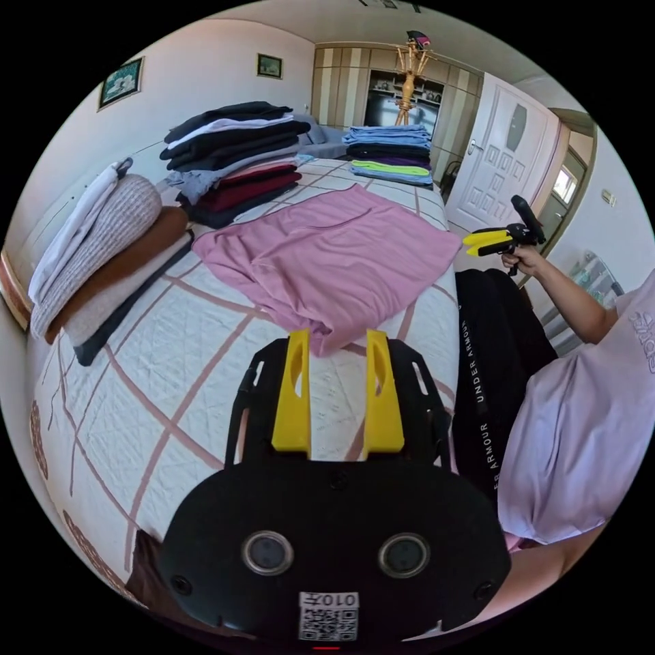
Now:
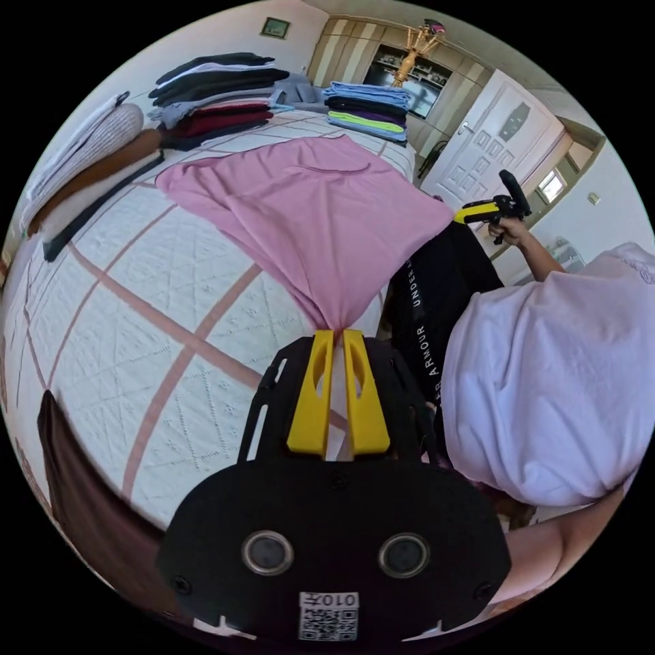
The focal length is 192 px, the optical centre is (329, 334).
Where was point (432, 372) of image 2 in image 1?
[493, 465]
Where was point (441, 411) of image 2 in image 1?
[498, 496]
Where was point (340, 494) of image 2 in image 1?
on the gripper
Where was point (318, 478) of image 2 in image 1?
on the gripper
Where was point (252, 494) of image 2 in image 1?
on the gripper
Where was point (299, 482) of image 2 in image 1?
on the gripper
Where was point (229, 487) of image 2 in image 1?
on the gripper
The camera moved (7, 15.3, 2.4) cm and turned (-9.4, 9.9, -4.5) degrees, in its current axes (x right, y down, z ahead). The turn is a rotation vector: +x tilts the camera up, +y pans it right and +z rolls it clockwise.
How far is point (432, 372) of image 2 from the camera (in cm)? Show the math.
Same point in image 1: (493, 465)
Lens distortion: too large to triangulate
Estimated depth: about 27.6 cm
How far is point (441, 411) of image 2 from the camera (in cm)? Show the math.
Same point in image 1: (498, 496)
Lens distortion: too large to triangulate
Estimated depth: about 24.2 cm
